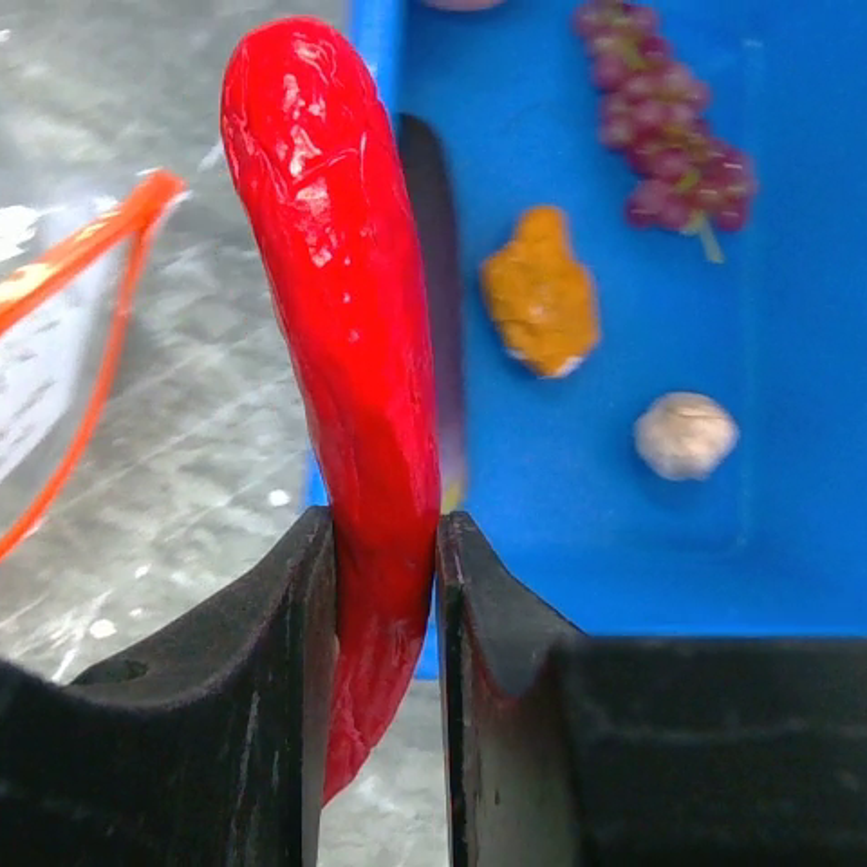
Seen in the photo, is the pale bulb positioned left or right of the red pepper?
(A) right
(B) left
A
To reach the red pepper, which is stationary, would the pale bulb move closer to the camera or farther from the camera?
(A) farther
(B) closer
B
Is the pale bulb thinner than 8 cm across?
(A) Yes
(B) No
A
Moving the red pepper toward the pale bulb: up or down, as seen in the picture?
(A) up
(B) down
B
